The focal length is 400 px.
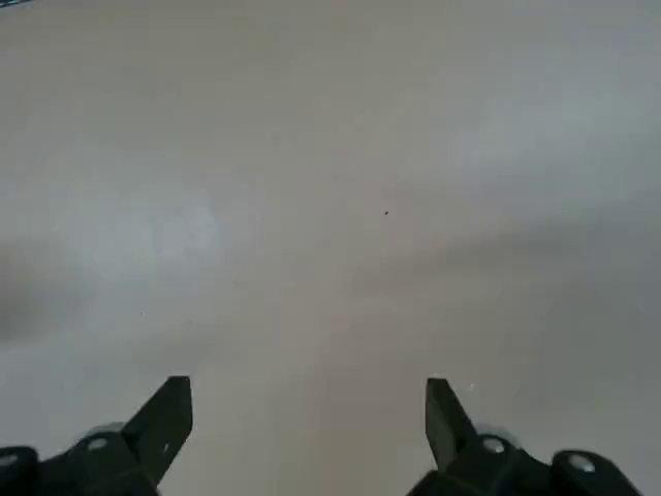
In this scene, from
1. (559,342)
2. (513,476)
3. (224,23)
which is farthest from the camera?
(559,342)

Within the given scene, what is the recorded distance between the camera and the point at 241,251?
1.467ft

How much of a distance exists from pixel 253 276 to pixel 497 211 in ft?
0.914

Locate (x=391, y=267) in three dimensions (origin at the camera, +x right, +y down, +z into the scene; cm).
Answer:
(6.6, 1.5, 44.7)

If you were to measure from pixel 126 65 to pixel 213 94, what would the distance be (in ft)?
0.320

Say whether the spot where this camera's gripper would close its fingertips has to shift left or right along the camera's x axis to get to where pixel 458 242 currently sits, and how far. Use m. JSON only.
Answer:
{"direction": "right", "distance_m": 0.147}

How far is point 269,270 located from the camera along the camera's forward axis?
17.68 inches

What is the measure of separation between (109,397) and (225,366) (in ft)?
0.476

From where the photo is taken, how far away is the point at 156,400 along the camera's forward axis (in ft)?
0.395

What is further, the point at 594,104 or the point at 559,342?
the point at 559,342

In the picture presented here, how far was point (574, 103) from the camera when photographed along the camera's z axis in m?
0.422

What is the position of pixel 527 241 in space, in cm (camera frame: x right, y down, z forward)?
(21.5, -1.4, 44.1)

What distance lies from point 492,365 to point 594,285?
0.144m

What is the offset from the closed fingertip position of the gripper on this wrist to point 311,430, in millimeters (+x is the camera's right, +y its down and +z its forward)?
(-16, 158, 315)

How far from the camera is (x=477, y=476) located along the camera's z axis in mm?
83

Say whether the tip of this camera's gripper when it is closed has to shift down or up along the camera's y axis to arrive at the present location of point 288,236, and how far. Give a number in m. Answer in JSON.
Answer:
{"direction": "up", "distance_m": 0.070}

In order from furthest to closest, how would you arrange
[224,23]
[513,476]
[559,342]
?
[559,342] > [224,23] > [513,476]

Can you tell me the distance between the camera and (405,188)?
1.430 ft

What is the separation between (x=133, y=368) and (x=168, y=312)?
81 millimetres

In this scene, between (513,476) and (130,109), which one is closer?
(513,476)

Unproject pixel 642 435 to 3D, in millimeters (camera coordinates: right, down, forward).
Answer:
(363, 212, 465)

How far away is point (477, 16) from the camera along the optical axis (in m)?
0.412

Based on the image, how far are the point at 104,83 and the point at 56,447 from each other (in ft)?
1.409

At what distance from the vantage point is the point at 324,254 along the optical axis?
44.6 cm

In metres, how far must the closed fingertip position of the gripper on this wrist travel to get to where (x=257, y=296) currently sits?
0.307

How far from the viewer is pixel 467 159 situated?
431 mm

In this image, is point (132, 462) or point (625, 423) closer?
point (132, 462)
